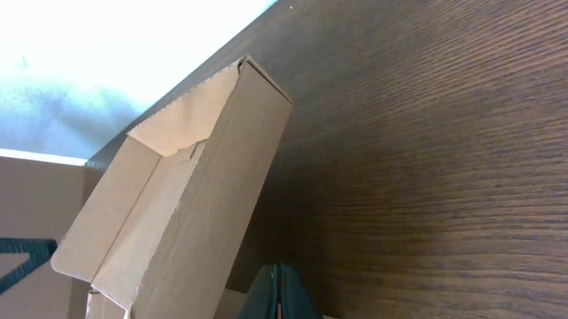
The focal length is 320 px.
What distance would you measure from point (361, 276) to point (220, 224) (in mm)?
97

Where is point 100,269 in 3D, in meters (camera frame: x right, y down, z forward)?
(-0.153, 0.092, 0.258)

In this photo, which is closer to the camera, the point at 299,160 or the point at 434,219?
the point at 434,219

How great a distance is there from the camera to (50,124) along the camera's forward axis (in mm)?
599

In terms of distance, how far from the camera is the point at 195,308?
0.129 m

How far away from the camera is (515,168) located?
14.0 cm

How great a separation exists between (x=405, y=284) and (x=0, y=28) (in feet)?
1.497

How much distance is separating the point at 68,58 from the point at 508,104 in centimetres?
46.5

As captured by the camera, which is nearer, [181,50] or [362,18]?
[362,18]

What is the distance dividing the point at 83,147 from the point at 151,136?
1.864 ft

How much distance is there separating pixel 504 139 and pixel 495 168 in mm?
14

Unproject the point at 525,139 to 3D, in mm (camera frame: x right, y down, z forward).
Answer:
(107, -9, 139)

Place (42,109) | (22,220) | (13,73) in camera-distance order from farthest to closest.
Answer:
(22,220), (42,109), (13,73)

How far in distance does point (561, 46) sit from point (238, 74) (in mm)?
147

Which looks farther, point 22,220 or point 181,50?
point 22,220

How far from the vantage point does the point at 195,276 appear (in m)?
0.131

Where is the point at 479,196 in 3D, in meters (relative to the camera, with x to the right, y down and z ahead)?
(0.092, 0.018, 0.149)

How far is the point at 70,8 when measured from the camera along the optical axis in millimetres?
310

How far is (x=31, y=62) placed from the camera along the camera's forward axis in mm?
400

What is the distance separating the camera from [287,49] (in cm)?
27.4

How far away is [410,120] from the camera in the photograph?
0.181 metres

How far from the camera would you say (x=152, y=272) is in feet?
0.391

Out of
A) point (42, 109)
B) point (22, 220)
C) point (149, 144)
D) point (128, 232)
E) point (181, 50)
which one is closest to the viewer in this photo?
point (128, 232)
